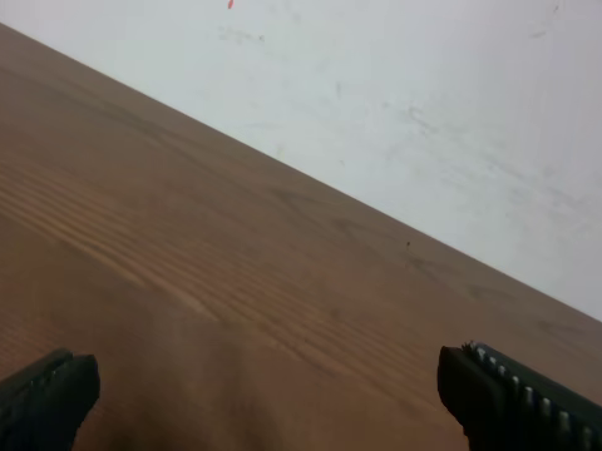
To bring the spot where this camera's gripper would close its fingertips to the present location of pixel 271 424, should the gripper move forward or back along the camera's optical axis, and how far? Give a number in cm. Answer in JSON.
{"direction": "forward", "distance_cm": 16.9}

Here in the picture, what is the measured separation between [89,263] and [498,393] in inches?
11.61

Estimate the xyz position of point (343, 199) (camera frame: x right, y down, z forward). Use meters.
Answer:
(0.060, -0.038, 0.606)

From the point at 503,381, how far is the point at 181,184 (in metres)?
0.409

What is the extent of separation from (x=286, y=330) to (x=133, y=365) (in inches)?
5.07

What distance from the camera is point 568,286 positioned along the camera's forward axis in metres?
0.659

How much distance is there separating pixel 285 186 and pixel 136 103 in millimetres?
244

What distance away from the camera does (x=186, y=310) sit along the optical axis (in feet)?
1.006

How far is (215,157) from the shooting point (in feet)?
1.749

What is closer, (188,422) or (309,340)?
(188,422)

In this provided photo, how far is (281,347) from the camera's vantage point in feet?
1.053

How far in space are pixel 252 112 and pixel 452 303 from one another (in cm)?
36.9

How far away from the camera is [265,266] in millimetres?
394

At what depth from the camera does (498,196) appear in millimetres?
603

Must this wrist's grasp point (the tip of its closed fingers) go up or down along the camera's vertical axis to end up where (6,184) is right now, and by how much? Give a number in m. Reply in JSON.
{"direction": "up", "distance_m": 0.068}

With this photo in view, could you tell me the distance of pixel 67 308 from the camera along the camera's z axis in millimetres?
259

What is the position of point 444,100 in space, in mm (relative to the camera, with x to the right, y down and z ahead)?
(187, -164, 551)

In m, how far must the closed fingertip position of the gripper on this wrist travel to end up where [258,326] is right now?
0.240

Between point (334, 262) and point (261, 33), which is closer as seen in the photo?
point (334, 262)

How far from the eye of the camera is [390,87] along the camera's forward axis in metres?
0.550

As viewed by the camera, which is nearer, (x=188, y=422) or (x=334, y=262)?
(x=188, y=422)

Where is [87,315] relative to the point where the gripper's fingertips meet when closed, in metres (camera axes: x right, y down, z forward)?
(-0.136, 0.027, 0.168)

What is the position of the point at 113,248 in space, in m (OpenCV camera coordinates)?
(-0.154, 0.019, 0.322)

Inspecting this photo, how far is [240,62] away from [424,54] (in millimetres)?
241

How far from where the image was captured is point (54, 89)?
489mm

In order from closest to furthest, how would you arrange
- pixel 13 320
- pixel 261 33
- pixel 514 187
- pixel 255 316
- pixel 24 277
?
pixel 13 320, pixel 24 277, pixel 255 316, pixel 261 33, pixel 514 187

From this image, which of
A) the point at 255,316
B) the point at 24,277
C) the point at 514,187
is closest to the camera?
the point at 24,277
